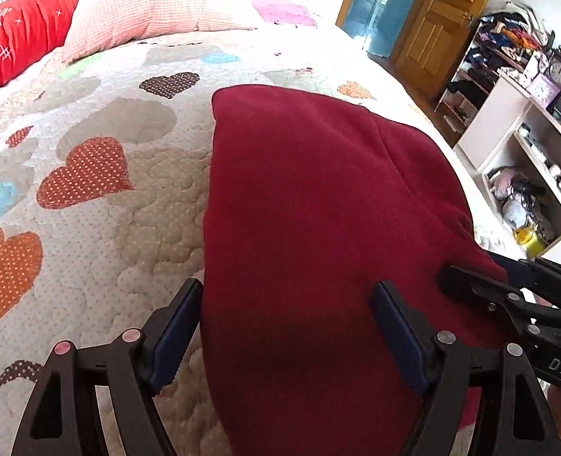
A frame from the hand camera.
From where the camera is, is pixel (314, 235) the more distant one compared to the heart-patterned quilt at (91, 205)?
no
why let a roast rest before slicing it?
Resting lets the juices settle so less runs out when you cut it.
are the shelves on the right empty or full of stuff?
full of stuff
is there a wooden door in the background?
yes, a brown one
What's the length of the vector from the heart-patterned quilt at (91, 205) to the dark red garment at (317, 212)? Round it. Don't use digits.
six inches
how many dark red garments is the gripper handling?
just one
